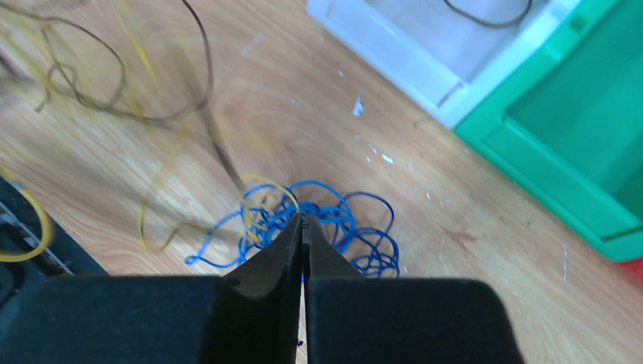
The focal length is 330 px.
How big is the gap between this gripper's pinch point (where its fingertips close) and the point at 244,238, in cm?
11.1

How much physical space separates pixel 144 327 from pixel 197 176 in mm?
233

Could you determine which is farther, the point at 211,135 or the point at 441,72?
the point at 211,135

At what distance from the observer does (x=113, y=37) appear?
0.26m

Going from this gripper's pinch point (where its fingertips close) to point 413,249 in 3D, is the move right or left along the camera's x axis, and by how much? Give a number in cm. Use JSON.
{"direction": "right", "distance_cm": 7.3}

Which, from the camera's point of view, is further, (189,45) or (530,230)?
(189,45)

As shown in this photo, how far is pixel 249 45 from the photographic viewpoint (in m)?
0.24

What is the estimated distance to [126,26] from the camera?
0.26m

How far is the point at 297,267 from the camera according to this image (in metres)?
0.09

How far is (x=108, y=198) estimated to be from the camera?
0.26 meters

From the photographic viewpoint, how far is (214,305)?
0.03m

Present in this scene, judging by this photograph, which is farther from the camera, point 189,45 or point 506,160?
point 189,45

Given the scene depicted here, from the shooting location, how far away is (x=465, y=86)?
18.1 cm

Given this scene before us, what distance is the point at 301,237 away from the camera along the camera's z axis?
0.11 meters

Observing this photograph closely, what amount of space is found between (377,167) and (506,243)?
102mm

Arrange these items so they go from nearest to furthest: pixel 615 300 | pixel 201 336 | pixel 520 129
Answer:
1. pixel 201 336
2. pixel 520 129
3. pixel 615 300

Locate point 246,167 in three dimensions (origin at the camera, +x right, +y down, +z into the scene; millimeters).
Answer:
(-54, -10, 245)

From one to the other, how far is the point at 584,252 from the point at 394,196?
0.430ft

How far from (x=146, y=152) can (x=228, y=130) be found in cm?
6.9

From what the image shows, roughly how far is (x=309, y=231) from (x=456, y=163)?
0.495 feet

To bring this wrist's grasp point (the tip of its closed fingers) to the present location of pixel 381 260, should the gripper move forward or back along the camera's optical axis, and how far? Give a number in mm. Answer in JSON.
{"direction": "forward", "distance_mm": 84}

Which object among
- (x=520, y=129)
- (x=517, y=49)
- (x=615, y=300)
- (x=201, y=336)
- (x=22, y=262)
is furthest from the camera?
(x=22, y=262)

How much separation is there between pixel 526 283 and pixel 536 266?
0.01 m

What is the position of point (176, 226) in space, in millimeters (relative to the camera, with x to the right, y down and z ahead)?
(-110, 36, 252)

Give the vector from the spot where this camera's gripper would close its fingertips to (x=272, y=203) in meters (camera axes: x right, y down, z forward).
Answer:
(-0.028, -0.002, 0.094)

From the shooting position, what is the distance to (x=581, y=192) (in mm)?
178

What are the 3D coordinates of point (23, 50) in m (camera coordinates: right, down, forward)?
(-0.244, -0.108, 0.268)
